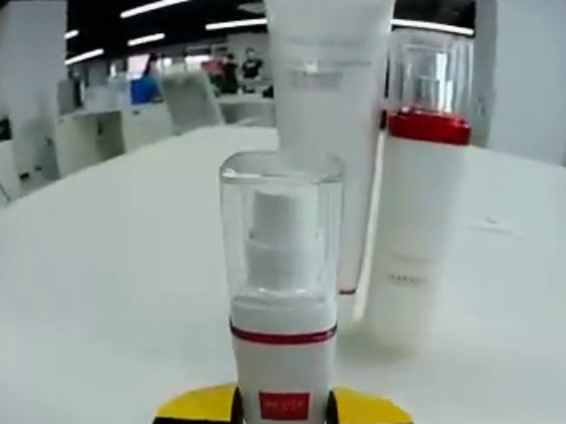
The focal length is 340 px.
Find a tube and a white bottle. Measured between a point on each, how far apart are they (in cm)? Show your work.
Tube: at (330, 32), depth ≈ 12.8 cm
White bottle: at (280, 197), depth ≈ 7.4 cm
Gap in the image plane ≈ 8.3 cm
Depth gap = 12.8 - 7.4 = 5.4 cm
Distance = sqrt(gap in the image plane^2 + depth gap^2) = sqrt(8.3^2 + 5.4^2) = 9.9 cm
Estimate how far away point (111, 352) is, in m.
0.177
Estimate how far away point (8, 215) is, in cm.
38.7
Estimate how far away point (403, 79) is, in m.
0.129
